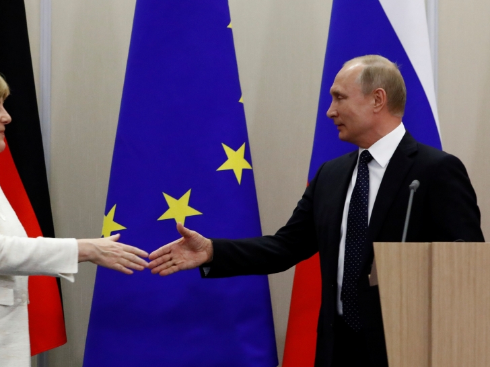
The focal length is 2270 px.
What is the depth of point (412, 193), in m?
5.538
